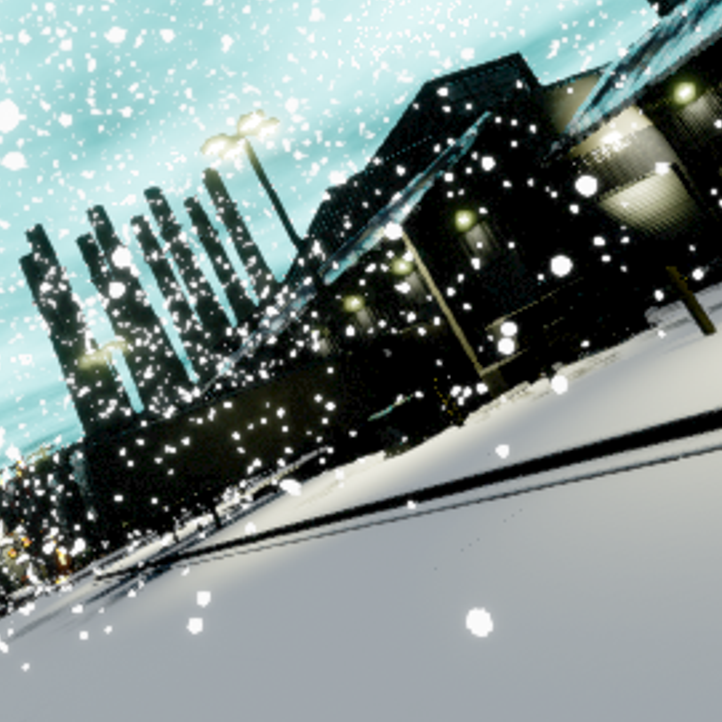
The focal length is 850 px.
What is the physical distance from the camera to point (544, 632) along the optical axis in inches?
255

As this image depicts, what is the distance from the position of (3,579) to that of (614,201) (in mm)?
72687

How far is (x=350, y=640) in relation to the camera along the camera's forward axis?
29.2 feet

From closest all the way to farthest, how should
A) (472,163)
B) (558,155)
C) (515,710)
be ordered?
(515,710)
(558,155)
(472,163)

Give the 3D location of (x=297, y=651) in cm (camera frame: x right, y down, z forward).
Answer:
(-74, 282, 959)

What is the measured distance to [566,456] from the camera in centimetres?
1114

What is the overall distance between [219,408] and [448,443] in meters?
13.1

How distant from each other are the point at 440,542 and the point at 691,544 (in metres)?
4.73

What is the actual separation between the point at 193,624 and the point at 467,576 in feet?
9.25

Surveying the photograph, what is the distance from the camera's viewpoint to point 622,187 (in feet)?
97.3

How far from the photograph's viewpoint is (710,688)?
4681 mm

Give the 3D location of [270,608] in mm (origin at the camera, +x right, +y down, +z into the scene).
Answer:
(-1347, 3229, 12722)

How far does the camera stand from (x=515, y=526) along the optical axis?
32.7 ft

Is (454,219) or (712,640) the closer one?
(712,640)

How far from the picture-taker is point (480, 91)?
106 feet

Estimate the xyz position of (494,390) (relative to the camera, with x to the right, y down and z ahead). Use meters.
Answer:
(3.49, 0.52, 24.70)

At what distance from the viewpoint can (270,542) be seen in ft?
65.9

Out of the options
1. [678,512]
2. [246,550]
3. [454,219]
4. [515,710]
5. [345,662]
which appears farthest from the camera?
[454,219]

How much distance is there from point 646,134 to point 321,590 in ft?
79.1

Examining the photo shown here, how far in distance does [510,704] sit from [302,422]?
25.8 metres

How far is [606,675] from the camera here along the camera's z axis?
17.7 feet

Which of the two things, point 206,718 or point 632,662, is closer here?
point 632,662

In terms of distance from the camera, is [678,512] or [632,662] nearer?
[632,662]
